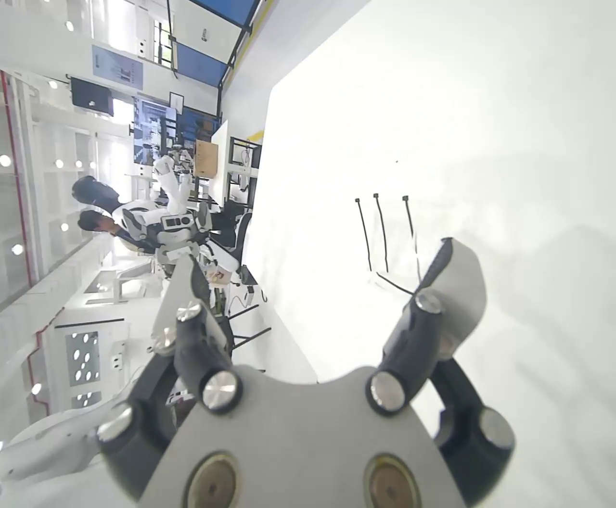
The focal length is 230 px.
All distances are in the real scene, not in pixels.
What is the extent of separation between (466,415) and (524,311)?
0.148m

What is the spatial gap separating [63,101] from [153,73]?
1537mm

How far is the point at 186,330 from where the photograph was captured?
0.074 meters

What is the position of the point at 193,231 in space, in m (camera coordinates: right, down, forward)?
(-0.227, -0.020, 0.406)

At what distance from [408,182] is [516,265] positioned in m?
0.126

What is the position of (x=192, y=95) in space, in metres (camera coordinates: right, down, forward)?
(-2.228, -2.685, 3.934)

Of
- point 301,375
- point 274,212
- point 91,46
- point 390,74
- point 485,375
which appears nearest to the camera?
point 485,375

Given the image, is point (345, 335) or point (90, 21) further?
point (90, 21)

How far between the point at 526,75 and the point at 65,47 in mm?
5469

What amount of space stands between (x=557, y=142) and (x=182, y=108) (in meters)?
4.916

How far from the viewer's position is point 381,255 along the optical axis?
27.5cm

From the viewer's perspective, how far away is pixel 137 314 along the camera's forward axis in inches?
173.68

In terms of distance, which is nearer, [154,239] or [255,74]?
[154,239]

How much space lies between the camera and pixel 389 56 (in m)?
0.274

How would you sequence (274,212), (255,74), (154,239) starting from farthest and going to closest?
(255,74) > (274,212) > (154,239)

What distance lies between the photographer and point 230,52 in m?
3.365

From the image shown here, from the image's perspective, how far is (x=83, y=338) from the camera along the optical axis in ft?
12.921

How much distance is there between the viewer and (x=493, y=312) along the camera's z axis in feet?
0.586

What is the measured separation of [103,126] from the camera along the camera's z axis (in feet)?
12.498

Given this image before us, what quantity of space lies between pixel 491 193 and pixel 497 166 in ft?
0.073

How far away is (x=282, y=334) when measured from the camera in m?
2.112

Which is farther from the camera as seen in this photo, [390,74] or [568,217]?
[390,74]

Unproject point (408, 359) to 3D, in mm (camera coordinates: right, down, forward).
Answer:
(27, 33, 61)
